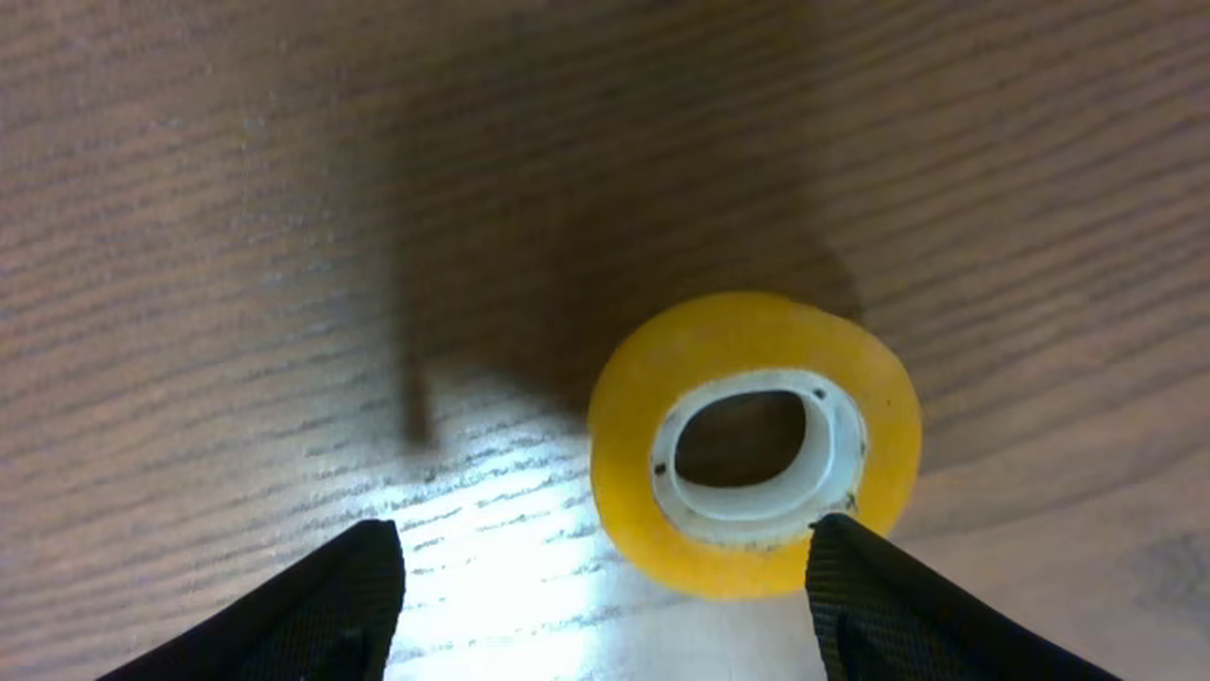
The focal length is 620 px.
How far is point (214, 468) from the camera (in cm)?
11.7
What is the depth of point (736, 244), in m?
0.114
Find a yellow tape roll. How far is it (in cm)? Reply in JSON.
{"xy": [715, 540], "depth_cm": 10.8}
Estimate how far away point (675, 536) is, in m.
0.107
